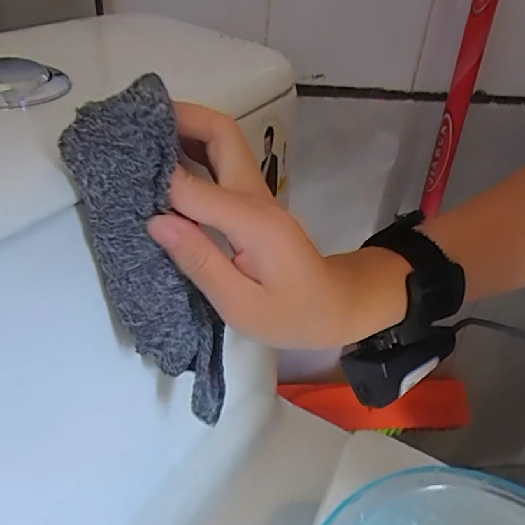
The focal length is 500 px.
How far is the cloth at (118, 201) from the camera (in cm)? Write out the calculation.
Opposite edges: (129, 85), (209, 424)
True size ≈ 16.0 cm
Apparent size = √((209 − 129)² + (424 − 85)²) = 348 px
Depth = focal length × true size ÷ apparent size = 500 × 16.0 ÷ 348 = 23.0 cm
